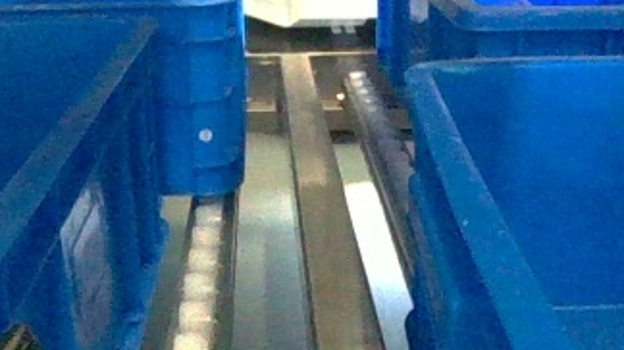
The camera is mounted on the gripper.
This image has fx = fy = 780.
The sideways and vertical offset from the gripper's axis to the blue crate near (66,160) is 10.1 centimeters to the left and 8.3 centimeters down.
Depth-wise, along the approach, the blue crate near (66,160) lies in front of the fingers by 19.3 centimeters.
